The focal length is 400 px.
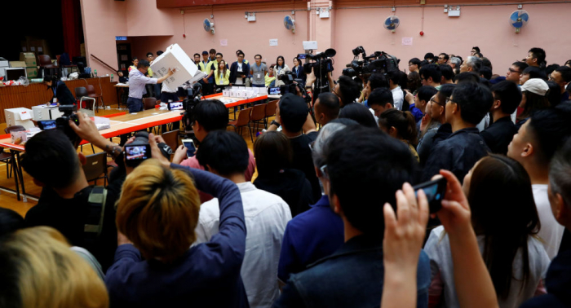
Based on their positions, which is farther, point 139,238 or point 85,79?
point 85,79

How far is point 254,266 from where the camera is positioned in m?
1.62

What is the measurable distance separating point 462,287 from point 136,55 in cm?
1529

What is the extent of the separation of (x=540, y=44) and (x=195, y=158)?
392 inches

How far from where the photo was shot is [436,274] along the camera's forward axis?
122cm

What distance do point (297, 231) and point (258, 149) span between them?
0.79m

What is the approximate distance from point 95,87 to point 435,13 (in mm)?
9387

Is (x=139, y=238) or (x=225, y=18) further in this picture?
(x=225, y=18)

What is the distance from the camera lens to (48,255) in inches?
29.1

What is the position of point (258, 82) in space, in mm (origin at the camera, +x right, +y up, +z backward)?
(-724, 1949, -10875)

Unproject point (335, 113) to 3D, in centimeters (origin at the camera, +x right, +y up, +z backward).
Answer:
(41, 33, -322)

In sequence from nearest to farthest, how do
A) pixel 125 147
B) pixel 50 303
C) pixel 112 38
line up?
1. pixel 50 303
2. pixel 125 147
3. pixel 112 38

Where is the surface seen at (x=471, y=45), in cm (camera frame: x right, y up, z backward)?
(466, 272, -995)

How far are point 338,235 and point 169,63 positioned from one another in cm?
598

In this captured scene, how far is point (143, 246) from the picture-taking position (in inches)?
42.9

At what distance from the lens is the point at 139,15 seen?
521 inches

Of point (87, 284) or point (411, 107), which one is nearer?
point (87, 284)

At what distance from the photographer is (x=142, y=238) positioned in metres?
1.07

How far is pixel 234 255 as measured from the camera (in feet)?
3.76

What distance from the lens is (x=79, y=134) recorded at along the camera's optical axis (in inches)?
81.6

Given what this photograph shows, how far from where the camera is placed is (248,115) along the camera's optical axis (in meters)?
6.99

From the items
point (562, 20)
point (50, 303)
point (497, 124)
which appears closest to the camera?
point (50, 303)

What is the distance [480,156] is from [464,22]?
8.85 meters
